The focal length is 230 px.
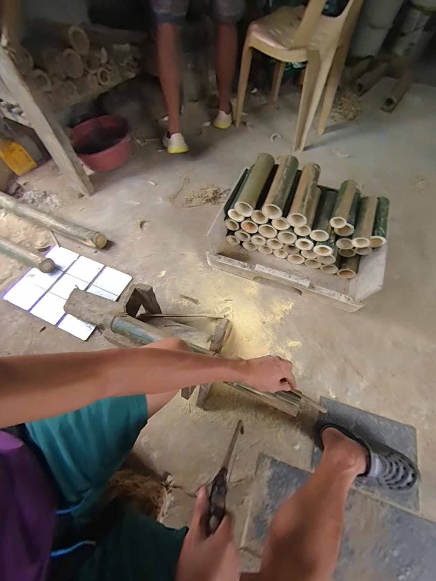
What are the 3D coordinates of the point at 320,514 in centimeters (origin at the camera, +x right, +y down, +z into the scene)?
(20.5, 44.9, 46.4)

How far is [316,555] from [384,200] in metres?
0.98

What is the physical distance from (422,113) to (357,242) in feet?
4.46

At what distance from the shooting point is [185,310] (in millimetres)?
902

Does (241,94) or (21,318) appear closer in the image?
(21,318)

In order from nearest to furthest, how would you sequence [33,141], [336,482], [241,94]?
1. [336,482]
2. [241,94]
3. [33,141]

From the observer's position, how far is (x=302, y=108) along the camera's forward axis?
107.4 centimetres

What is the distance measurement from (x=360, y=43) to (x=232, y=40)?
134.3 centimetres

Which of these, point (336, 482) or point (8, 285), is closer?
point (336, 482)

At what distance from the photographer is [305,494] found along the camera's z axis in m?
0.50

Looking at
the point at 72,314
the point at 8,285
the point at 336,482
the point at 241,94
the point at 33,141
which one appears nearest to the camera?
the point at 336,482

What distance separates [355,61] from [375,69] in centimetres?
44.1

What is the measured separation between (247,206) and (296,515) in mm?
811

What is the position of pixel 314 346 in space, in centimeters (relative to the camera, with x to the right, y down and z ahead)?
(34.9, 20.3, 83.5)

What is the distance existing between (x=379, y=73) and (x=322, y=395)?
2.04 meters

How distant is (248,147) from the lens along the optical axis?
4.441 feet

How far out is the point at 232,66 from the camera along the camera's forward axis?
115.6 cm

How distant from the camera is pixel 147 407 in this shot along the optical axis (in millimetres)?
493

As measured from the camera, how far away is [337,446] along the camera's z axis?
62.1 cm

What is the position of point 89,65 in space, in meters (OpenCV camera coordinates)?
(-0.575, -1.009, 1.033)

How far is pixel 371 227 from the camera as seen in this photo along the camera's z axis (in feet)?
2.47

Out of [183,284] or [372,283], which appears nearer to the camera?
[372,283]

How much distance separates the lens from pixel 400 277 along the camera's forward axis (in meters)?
0.92
